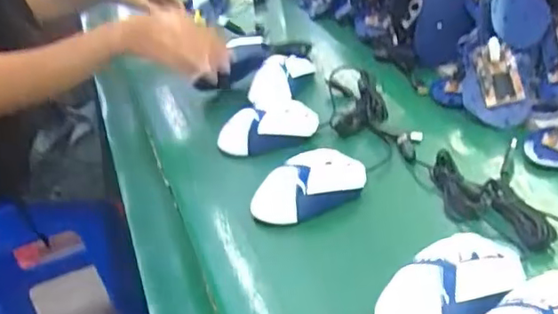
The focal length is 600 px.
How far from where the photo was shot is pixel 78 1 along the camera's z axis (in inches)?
55.31

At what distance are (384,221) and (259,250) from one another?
12.9cm

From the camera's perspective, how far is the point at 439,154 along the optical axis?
2.180 ft

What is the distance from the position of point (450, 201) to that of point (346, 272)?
144 mm

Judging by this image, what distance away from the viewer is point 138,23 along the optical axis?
35.57 inches

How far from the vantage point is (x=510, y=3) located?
826 millimetres

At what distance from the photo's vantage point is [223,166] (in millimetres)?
769

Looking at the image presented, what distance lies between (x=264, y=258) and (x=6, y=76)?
0.605 meters

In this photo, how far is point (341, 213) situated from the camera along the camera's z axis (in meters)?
0.617

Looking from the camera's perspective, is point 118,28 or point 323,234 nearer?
point 323,234

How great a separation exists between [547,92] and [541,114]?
3.3 centimetres

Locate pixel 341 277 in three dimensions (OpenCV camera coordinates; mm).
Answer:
(58, 111, 544)

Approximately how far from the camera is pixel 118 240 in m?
1.264

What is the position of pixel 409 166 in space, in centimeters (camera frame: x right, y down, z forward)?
(14.8, 1.1, 67.4)

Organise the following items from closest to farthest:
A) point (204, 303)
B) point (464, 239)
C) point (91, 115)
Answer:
point (464, 239) → point (204, 303) → point (91, 115)

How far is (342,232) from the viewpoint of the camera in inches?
23.42

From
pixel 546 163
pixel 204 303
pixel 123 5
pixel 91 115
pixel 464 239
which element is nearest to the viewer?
pixel 464 239

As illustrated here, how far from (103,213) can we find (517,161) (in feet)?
2.819

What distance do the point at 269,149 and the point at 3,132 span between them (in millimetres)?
680

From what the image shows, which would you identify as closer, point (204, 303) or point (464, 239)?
point (464, 239)

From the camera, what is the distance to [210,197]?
2.369ft

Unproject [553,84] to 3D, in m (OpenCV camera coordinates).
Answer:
(0.341, -0.090, 0.735)

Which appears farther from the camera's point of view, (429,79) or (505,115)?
(429,79)
